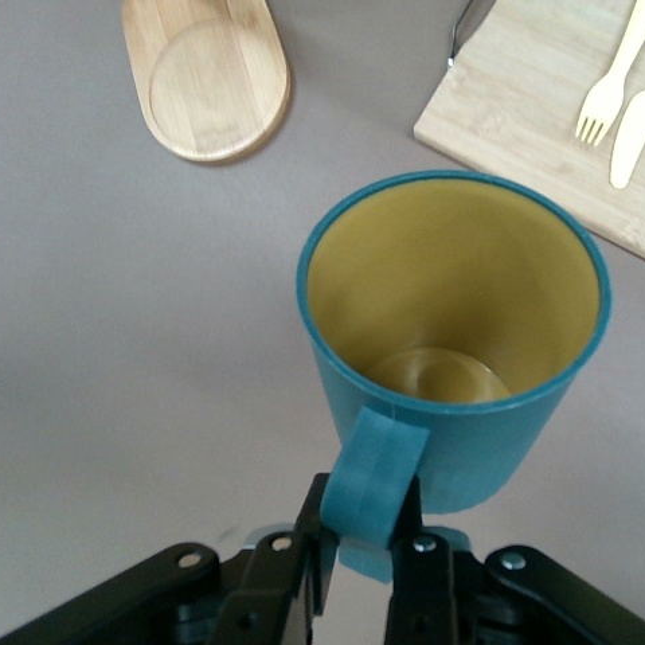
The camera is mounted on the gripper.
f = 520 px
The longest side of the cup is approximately 109 mm.
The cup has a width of 73 mm.
